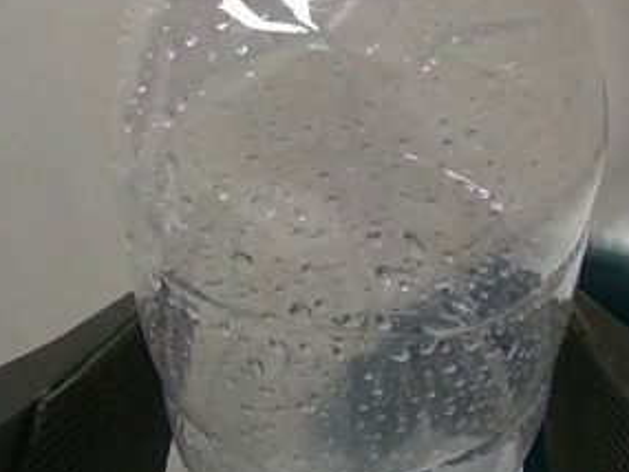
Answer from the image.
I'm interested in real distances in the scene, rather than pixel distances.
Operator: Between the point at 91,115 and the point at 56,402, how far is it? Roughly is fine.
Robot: 0.56 m
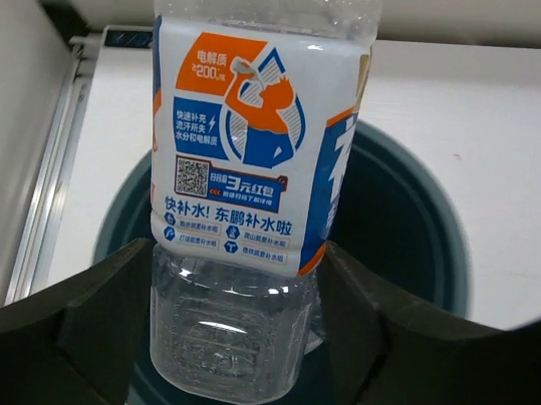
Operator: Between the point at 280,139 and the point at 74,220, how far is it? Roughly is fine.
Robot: 0.47 m
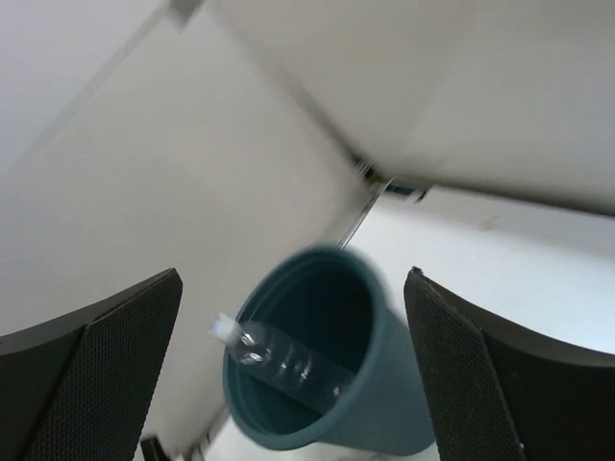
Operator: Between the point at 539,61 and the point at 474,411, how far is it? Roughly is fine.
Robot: 0.41 m
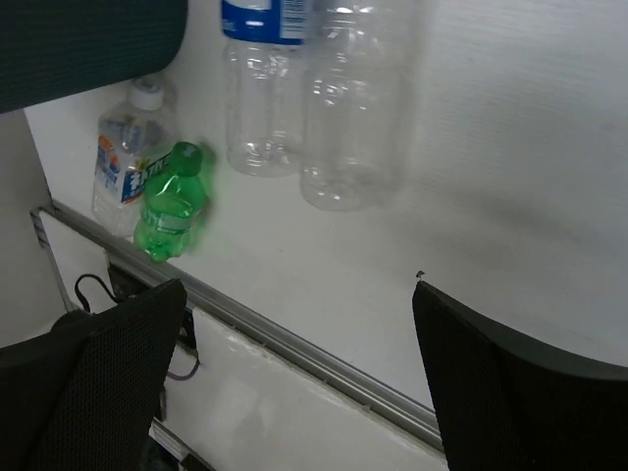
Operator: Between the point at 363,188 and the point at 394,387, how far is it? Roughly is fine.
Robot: 0.22 m
